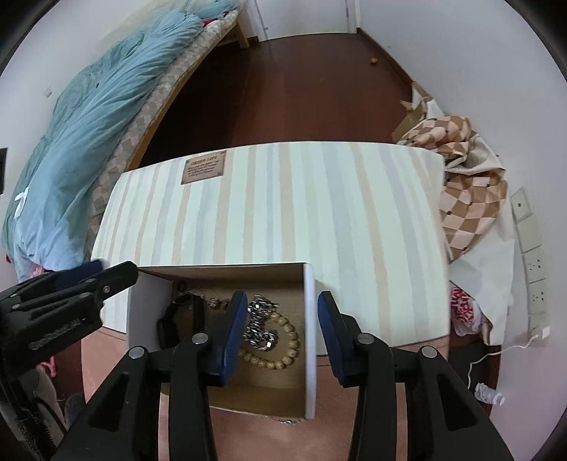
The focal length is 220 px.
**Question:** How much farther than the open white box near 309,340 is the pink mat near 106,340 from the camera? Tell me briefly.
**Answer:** by 103 millimetres

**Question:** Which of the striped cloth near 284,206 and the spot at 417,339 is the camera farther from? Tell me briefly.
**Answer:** The striped cloth near 284,206 sits farther back.

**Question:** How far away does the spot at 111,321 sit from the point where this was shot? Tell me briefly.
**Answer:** The camera is 247 millimetres from the spot at 111,321.

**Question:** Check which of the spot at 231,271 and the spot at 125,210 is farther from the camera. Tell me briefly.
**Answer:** Probably the spot at 125,210.

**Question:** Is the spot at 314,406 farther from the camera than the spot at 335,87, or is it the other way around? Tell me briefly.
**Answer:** It would be the spot at 335,87.

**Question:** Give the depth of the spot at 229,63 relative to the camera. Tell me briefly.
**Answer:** Somewhere near 1289 millimetres.

